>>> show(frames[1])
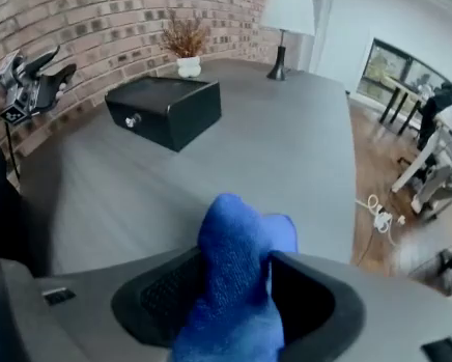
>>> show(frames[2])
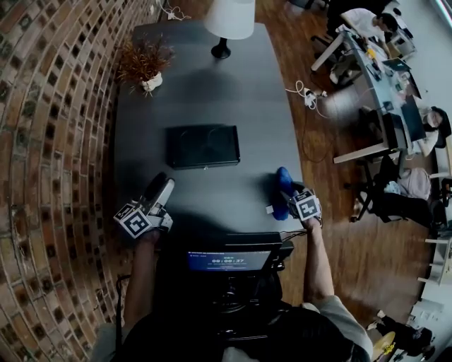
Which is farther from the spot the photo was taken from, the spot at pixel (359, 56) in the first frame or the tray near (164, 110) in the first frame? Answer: The spot at pixel (359, 56) in the first frame.
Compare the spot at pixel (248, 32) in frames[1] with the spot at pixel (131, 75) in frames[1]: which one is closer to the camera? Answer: The spot at pixel (131, 75) in frames[1].
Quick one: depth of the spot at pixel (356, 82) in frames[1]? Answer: 2114 mm.
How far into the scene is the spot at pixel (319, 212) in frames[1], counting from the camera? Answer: 188 mm.
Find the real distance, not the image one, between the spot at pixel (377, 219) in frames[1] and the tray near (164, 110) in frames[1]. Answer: 1484 mm.
